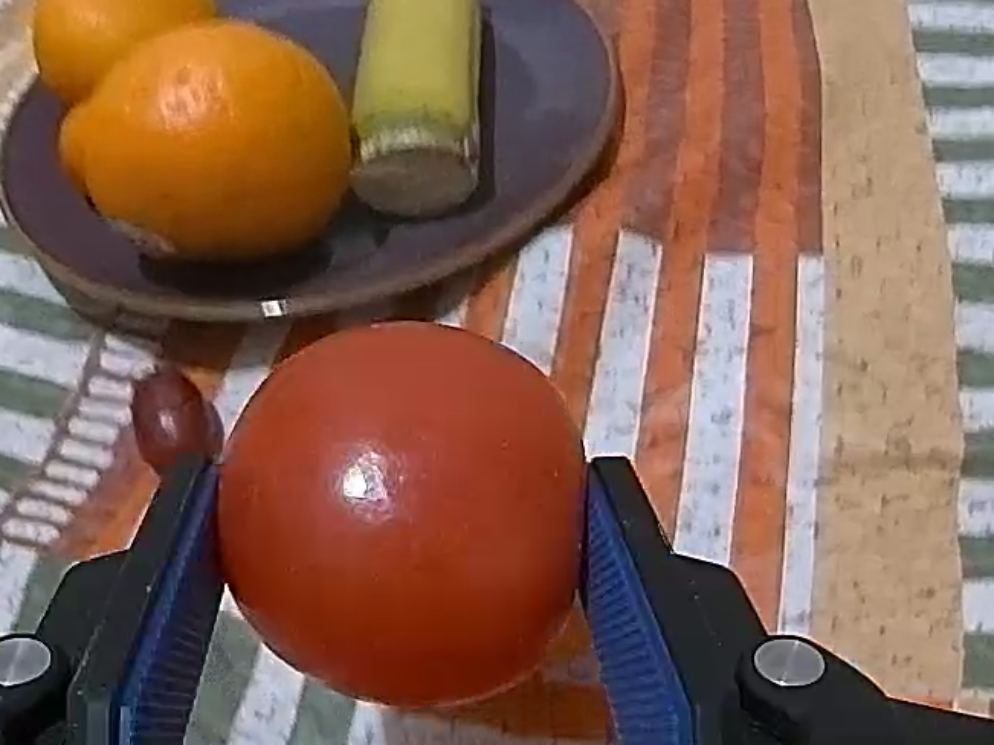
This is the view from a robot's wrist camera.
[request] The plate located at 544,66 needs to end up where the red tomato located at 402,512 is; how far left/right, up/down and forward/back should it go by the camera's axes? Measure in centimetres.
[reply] 4.6 centimetres left; 8.6 centimetres down; 19.0 centimetres back
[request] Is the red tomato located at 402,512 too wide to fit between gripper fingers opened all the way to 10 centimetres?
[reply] no
